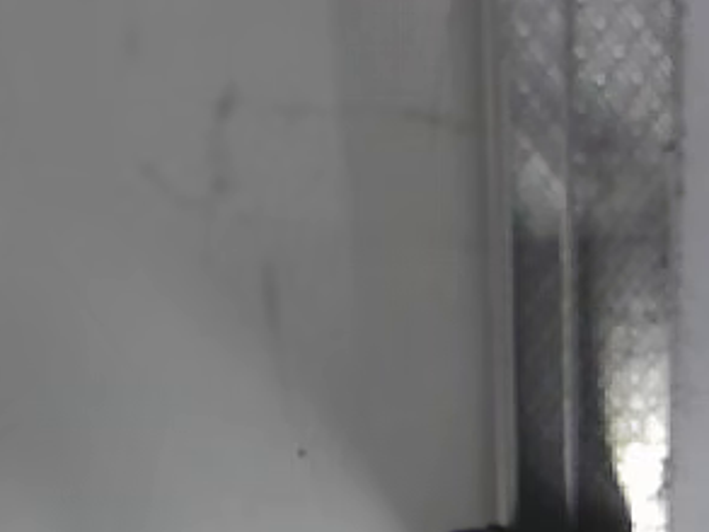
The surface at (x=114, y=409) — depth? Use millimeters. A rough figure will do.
116
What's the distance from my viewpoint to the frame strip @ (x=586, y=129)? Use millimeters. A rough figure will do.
108
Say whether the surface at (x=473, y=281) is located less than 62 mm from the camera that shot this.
no
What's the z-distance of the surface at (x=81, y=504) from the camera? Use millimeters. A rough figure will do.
120
